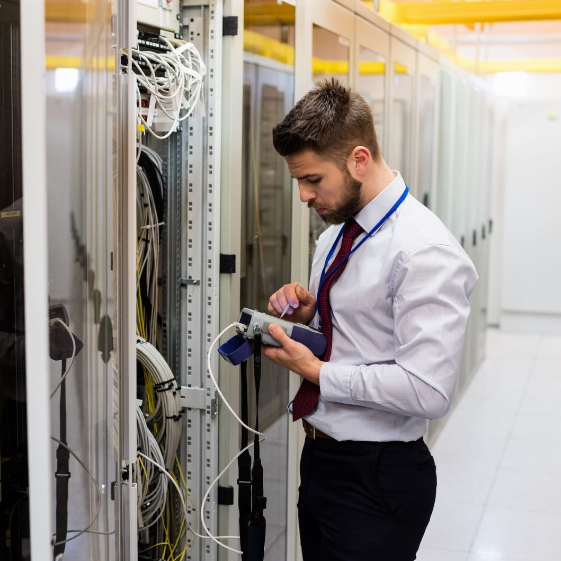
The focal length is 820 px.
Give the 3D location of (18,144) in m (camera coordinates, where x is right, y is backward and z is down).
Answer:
(-0.56, -1.74, -0.29)

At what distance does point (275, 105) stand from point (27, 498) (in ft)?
4.14

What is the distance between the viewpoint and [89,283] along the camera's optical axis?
1.28 m

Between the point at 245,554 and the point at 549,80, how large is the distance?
7.89 m

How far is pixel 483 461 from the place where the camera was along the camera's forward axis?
4.57m

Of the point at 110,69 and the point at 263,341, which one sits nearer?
the point at 110,69

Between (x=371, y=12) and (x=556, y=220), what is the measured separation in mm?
5533

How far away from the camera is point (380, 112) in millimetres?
3357

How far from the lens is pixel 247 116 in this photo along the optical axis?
2.21 metres

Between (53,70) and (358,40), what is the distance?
2081mm

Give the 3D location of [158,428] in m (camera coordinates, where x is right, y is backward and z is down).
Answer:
(-0.33, -2.22, 0.40)

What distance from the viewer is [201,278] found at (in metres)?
2.12

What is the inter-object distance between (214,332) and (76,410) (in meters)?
0.86

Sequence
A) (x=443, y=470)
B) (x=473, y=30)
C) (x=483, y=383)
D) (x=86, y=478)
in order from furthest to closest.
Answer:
(x=473, y=30)
(x=483, y=383)
(x=443, y=470)
(x=86, y=478)

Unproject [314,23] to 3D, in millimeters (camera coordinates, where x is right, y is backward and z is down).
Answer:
(102, -2486, -777)

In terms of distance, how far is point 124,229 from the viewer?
4.59ft

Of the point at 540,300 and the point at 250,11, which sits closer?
the point at 250,11

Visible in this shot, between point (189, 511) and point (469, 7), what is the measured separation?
3102mm

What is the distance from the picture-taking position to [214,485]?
217 cm

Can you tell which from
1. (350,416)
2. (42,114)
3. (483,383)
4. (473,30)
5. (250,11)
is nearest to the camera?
(42,114)

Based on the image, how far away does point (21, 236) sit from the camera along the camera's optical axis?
1743 millimetres

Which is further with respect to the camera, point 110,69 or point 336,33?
point 336,33

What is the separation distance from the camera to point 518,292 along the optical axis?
8.29 metres
